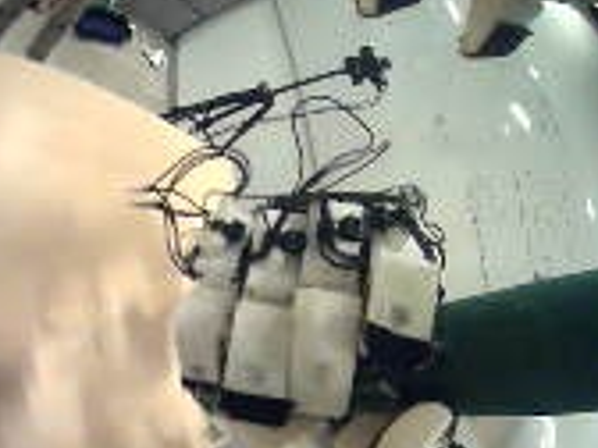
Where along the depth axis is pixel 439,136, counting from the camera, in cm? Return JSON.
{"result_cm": 100.7}

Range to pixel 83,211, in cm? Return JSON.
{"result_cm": 30.1}

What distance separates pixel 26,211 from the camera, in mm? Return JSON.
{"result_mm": 223}

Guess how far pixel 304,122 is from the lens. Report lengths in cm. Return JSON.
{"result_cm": 118.4}

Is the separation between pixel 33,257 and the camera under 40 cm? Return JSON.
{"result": true}

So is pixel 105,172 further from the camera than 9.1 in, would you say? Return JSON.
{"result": true}

